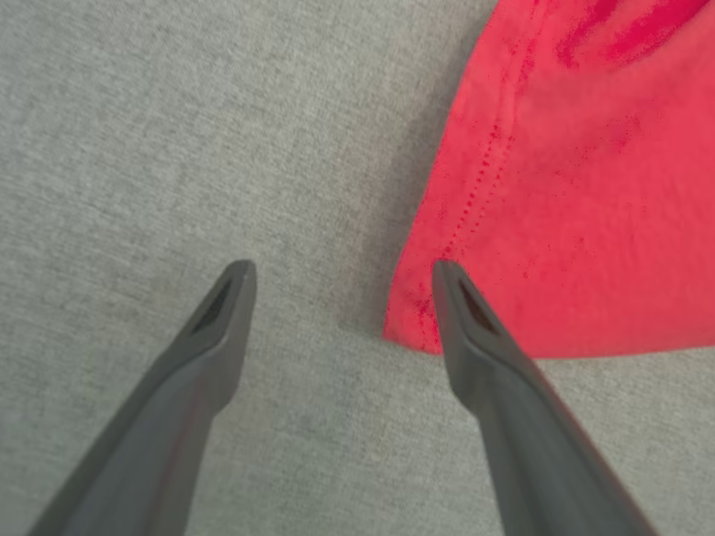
The depth of the surface at (57, 398) is 0.12 meters.
Comparing how far the surface at (698, 180) and the surface at (101, 291) are from the camera, the farther is the surface at (698, 180).
In the real scene, the surface at (57, 398) and the surface at (698, 180) are separated by 0.21 meters, point to point.
Going straight from the surface at (101, 291) to the surface at (550, 314) covers 0.13 meters.
The camera's distance to the surface at (86, 409) comes out to 0.12 meters.
